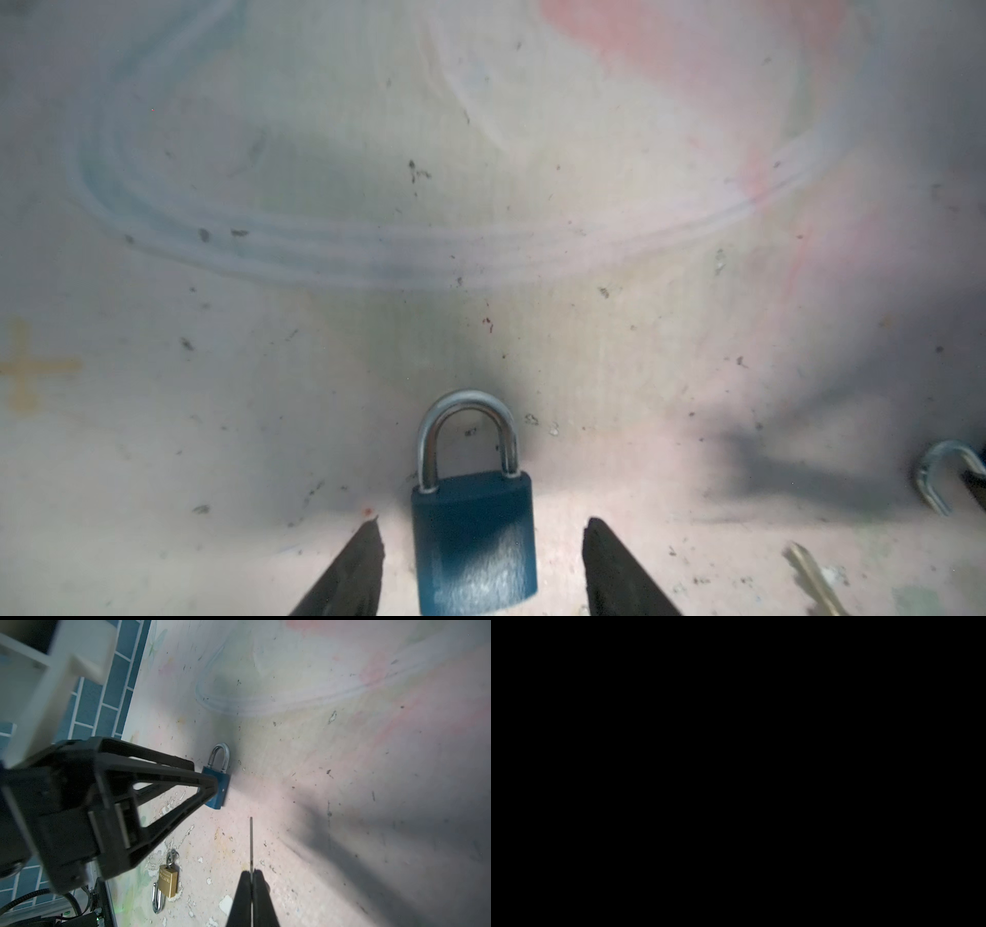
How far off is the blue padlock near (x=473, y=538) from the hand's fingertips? 0.4 inches
